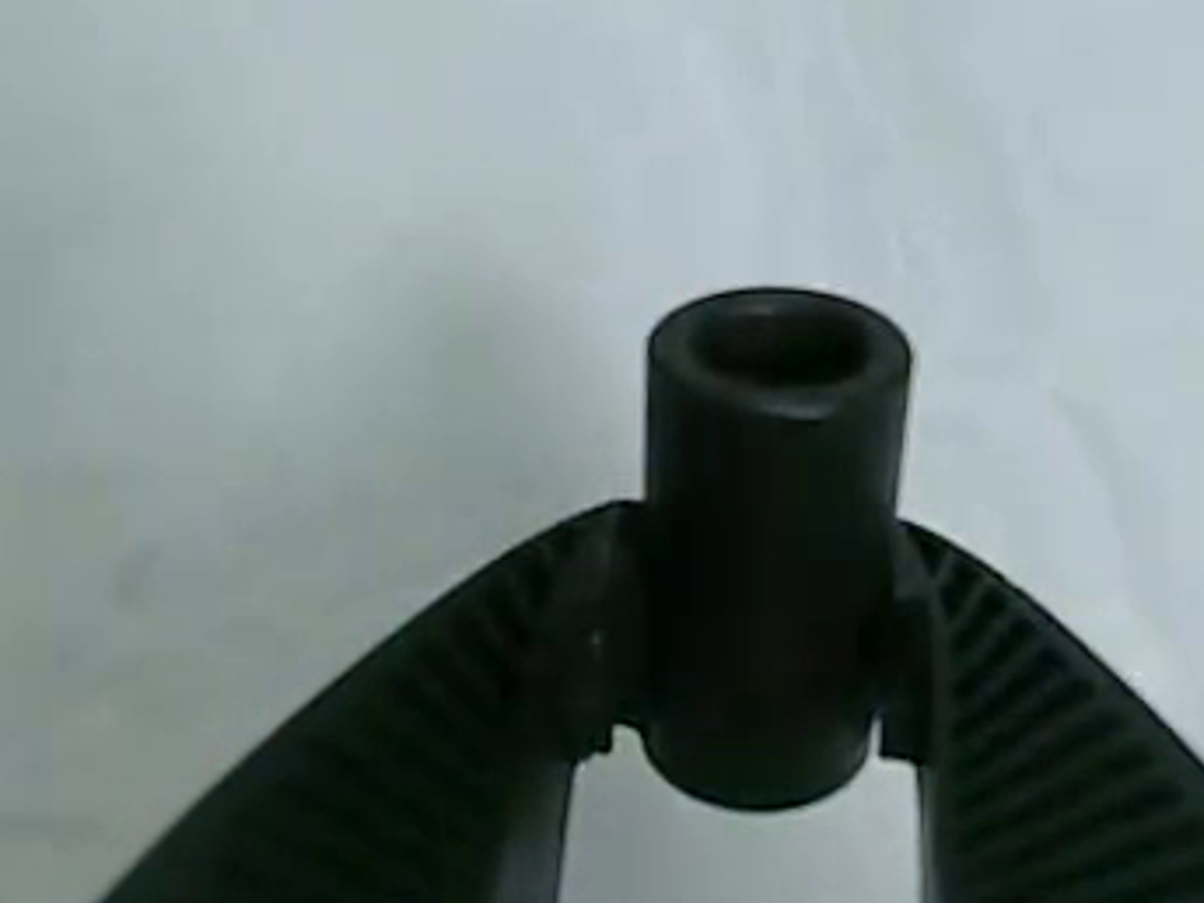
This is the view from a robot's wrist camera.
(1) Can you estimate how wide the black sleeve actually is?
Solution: Roughly 0.020 m.
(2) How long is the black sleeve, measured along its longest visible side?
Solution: Roughly 0.044 m.
